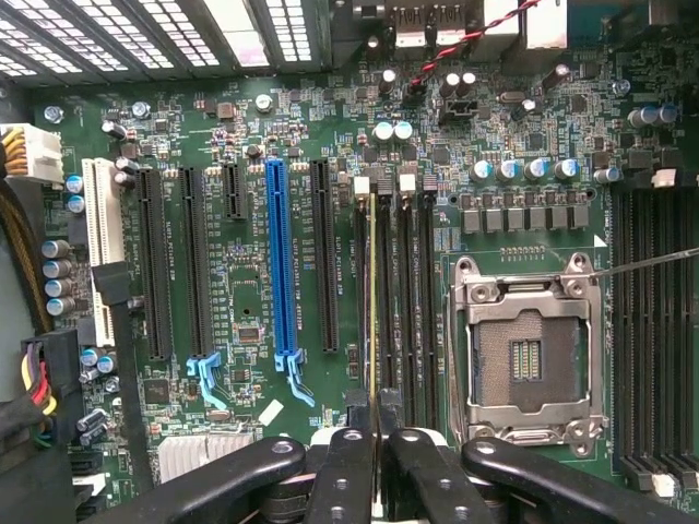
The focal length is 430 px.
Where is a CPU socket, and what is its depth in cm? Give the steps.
Position in the image: (525, 344)
Opposite edges: (449, 359), (601, 354)
Apparent size = √((601 - 449)² + (359 - 354)²) = 152 px
Real size ≈ 7.6 cm
Distance from the camera = focal length · real size / apparent size = 430 · 7.6 / 152 = 21.5 cm
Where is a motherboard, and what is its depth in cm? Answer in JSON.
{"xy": [326, 235], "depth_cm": 20.2}
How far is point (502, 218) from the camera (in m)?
0.206
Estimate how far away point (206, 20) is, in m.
0.153
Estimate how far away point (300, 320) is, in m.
0.211
